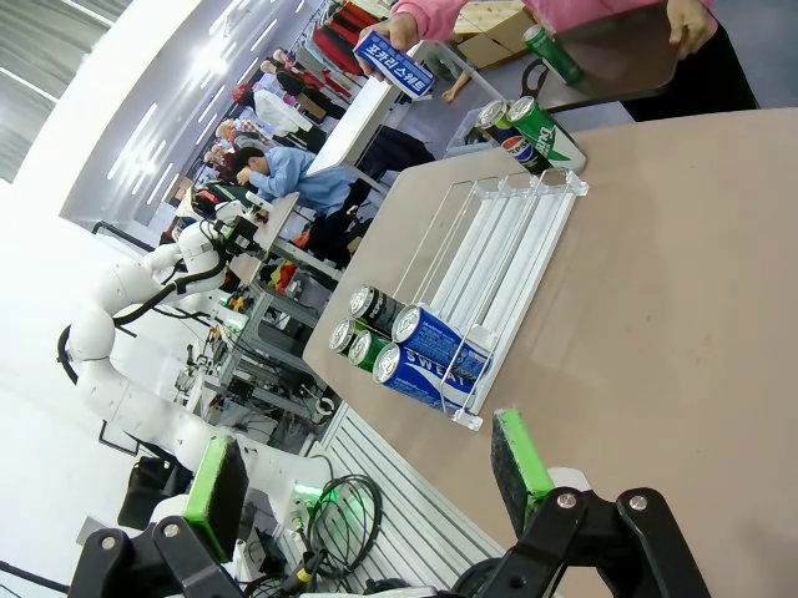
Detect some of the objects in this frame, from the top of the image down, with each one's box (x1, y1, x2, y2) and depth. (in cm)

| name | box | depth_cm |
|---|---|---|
| cardboard box | [458, 7, 536, 69] | 290.8 |
| green soda can | [507, 97, 587, 173] | 57.4 |
| black soda can | [476, 100, 551, 174] | 64.0 |
| white wire rack | [394, 168, 589, 430] | 72.6 |
| black soda can | [349, 285, 405, 338] | 66.5 |
| blue soda can | [392, 305, 488, 379] | 53.1 |
| green soda can | [348, 330, 390, 373] | 60.4 |
| blue soda can | [373, 343, 475, 411] | 52.7 |

